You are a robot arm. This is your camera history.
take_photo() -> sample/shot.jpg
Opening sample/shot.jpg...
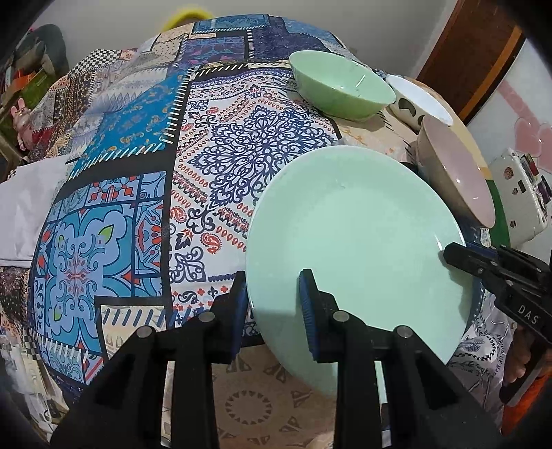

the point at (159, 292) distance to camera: 13.4 cm
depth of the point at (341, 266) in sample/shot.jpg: 13.1 cm
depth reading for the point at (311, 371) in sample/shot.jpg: 8.7 cm
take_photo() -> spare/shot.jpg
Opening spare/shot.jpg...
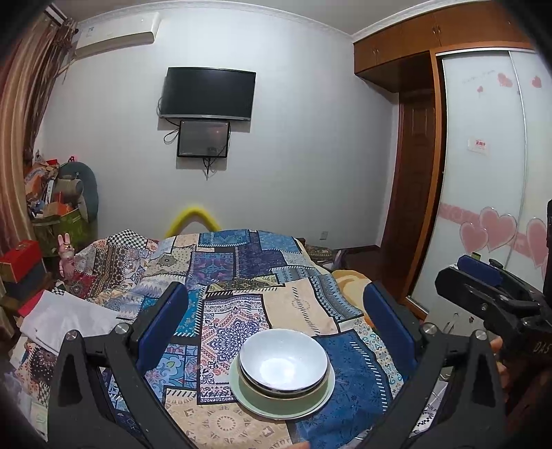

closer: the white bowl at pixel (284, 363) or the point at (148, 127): The white bowl at pixel (284, 363)
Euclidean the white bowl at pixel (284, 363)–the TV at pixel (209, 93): 169.9 cm
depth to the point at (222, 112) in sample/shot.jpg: 21.6 cm
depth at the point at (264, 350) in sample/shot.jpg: 11.9 cm
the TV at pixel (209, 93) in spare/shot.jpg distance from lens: 135.0 cm
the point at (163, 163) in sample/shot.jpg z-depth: 17.7 cm
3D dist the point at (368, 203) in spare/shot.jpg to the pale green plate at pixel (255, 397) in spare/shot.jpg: 235.9 cm
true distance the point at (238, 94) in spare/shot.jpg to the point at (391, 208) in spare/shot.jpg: 202.1 cm
